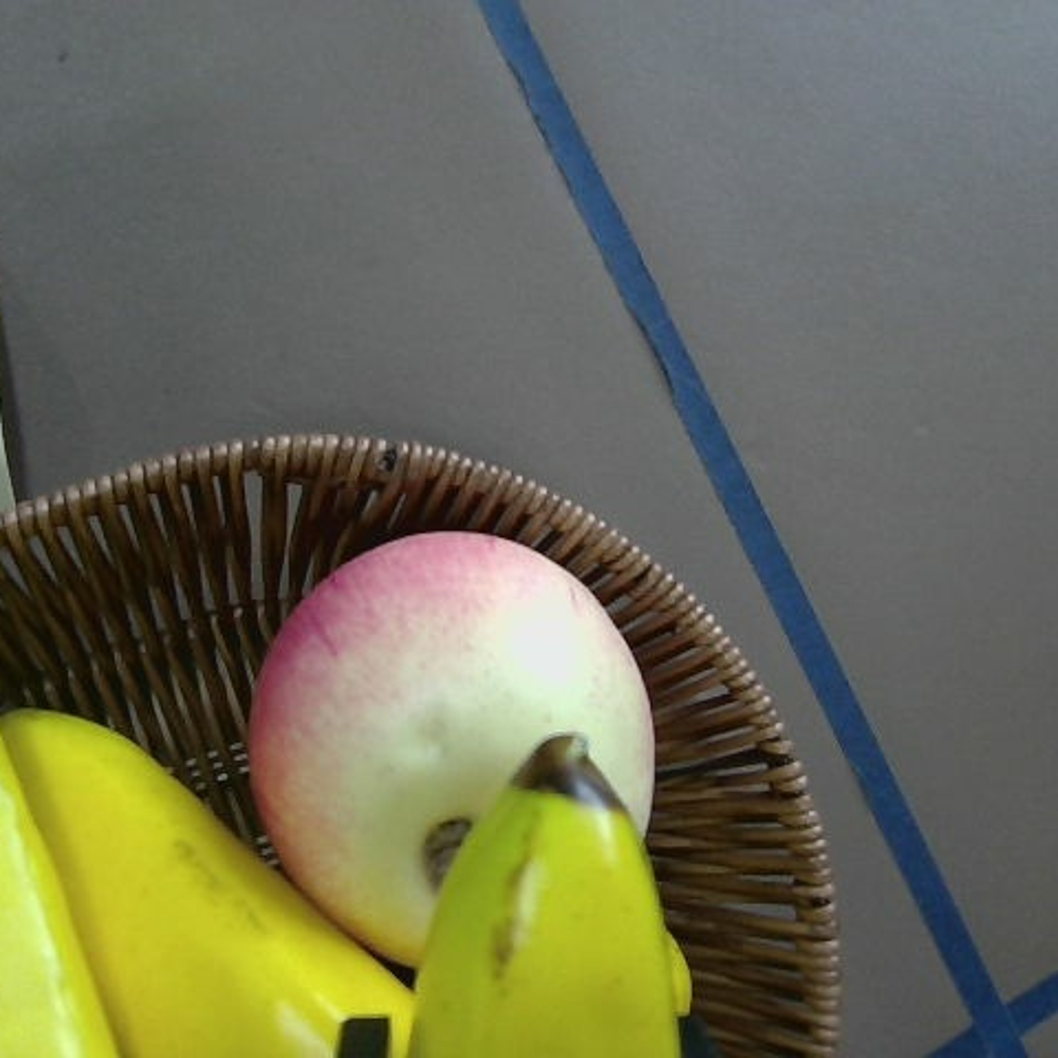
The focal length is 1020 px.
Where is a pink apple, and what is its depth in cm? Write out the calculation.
Position in the image: (448, 651)
Edges: (267, 829), (613, 626)
Span in pixels = sqrt((613 - 267)**2 + (829 - 626)**2) = 401 px
True span ~ 7.4 cm
Depth = focal length * true span / span in pixels = 1020 * 7.4 / 401 = 18.8 cm
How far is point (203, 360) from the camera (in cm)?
25.3
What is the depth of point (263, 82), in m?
0.259
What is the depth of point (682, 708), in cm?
23.5
